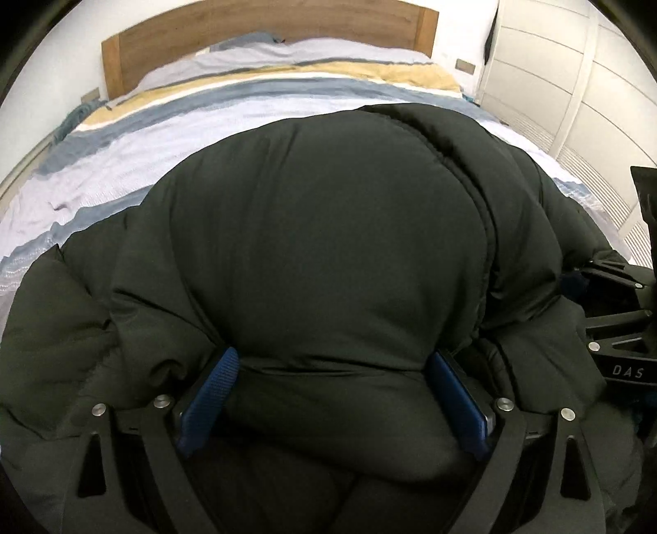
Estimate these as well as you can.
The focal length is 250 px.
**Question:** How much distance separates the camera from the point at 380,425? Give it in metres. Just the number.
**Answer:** 0.075

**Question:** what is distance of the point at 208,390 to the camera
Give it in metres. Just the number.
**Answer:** 0.075

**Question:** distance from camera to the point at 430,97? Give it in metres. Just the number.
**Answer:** 0.664

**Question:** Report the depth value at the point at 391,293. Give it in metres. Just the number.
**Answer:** 0.090

